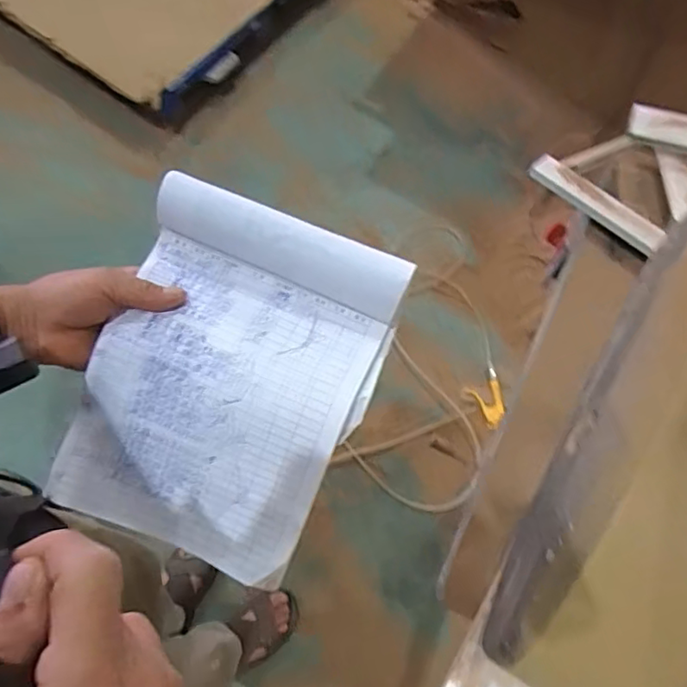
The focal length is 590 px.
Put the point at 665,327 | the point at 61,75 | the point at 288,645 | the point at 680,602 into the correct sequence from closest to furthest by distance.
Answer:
the point at 680,602, the point at 665,327, the point at 288,645, the point at 61,75

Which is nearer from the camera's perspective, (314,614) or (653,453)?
(653,453)

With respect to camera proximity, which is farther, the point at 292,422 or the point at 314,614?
the point at 314,614

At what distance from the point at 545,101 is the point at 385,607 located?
1.643 meters

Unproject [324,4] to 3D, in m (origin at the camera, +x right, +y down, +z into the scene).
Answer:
(-0.063, -1.153, 2.025)

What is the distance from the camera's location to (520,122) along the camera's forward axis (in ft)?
6.697

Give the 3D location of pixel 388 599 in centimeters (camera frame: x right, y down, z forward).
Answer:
(10.5, 59.2, 137.6)

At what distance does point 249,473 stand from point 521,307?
1.279 m

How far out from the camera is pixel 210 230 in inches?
19.61

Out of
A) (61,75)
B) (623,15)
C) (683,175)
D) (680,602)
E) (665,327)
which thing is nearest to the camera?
(680,602)

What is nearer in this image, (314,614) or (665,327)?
(665,327)

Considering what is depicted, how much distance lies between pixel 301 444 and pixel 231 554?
0.115 metres

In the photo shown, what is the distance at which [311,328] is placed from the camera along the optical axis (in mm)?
491

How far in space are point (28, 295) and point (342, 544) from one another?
1.116m

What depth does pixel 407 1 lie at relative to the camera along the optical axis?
6.624ft

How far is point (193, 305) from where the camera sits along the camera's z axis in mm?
497

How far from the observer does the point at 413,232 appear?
1.762 meters

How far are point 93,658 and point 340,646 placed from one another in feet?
4.171

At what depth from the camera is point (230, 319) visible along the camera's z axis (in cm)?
49.2

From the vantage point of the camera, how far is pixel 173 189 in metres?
0.489

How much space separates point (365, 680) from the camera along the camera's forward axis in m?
1.304

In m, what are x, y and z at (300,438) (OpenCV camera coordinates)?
(-0.034, 0.075, 0.467)

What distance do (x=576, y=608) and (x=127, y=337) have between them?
417mm
